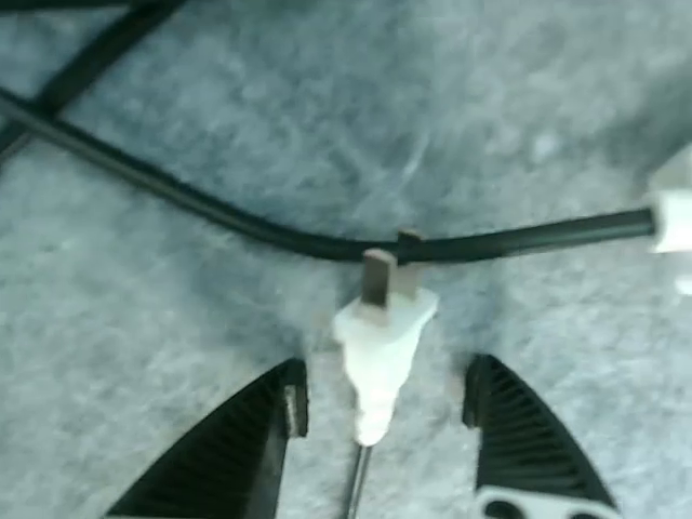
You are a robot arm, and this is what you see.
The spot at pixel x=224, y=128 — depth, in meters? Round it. 0.10 meters
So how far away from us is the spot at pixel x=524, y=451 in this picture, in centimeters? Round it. 9 centimeters
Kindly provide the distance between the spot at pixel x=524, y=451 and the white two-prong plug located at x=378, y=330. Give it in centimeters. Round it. 4 centimeters
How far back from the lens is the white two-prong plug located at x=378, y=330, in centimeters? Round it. 11 centimeters
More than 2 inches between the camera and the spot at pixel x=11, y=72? yes
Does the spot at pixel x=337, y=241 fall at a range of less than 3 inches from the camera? no
